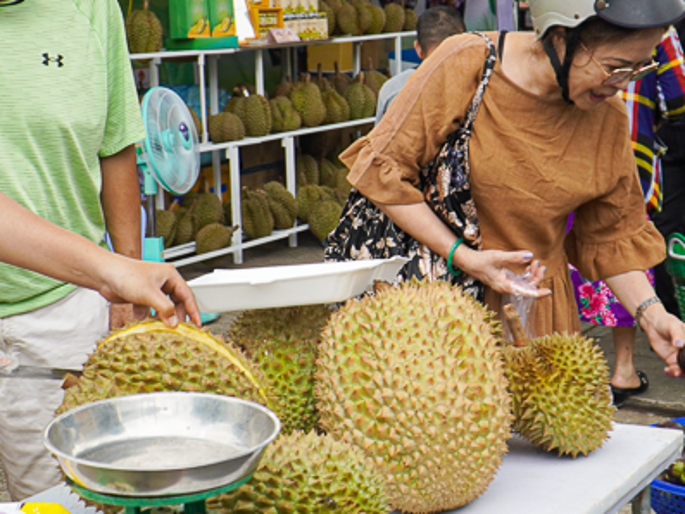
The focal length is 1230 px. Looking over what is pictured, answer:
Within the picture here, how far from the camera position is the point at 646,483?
2275 millimetres

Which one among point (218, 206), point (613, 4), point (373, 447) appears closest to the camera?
point (373, 447)

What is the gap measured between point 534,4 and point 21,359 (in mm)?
1355

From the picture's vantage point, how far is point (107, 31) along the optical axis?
2.88 m

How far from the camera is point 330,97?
921 cm

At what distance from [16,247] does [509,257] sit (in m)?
0.96

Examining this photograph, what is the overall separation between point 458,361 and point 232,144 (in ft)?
20.2

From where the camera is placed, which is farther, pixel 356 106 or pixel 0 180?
pixel 356 106

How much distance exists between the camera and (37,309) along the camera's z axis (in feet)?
9.01

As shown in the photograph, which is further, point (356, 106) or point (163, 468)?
point (356, 106)

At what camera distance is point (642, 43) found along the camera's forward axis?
95.9 inches

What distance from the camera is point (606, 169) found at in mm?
2760

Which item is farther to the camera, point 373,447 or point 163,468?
point 373,447

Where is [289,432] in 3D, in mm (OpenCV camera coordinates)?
(-86, 282, 1983)

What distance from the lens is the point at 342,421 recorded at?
1.95 m

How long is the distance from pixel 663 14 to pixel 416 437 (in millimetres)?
999

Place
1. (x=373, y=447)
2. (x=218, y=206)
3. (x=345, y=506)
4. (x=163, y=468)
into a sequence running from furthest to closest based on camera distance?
(x=218, y=206) > (x=373, y=447) > (x=345, y=506) > (x=163, y=468)

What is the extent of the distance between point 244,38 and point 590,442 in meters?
6.02

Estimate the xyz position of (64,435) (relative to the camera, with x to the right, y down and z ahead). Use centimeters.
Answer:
(-33, 21, 149)

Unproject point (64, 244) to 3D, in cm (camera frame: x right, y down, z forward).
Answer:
(-47, -2, 208)

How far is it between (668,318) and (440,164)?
60 cm

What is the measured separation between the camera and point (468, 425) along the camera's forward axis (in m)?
1.94

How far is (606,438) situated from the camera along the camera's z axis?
2355 mm
